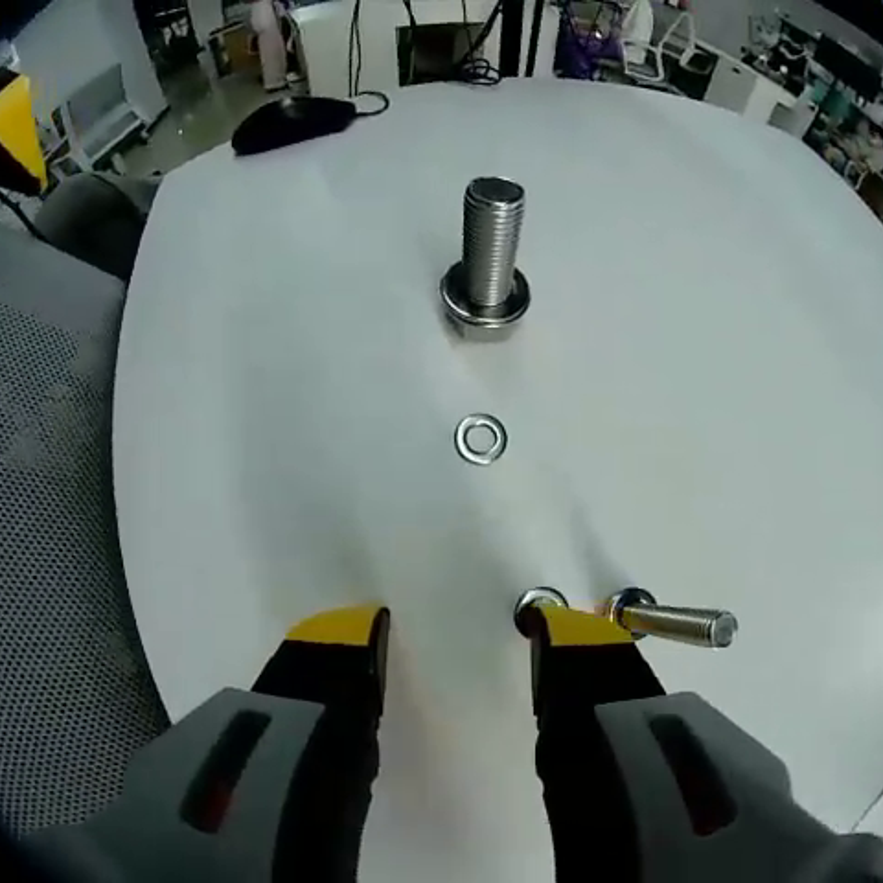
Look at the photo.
(1) Grasp planning: width of the small washer @ (x=481, y=442)? Round it.
Solution: 2 centimetres
(2) At which pixel can you see a threaded stud, and how far away, in centimeters?
Solution: (x=492, y=236), 11 centimetres
(3) Compute the depth of the small bolt @ (x=668, y=622) in camera coordinates. Round it.
Solution: 9 centimetres
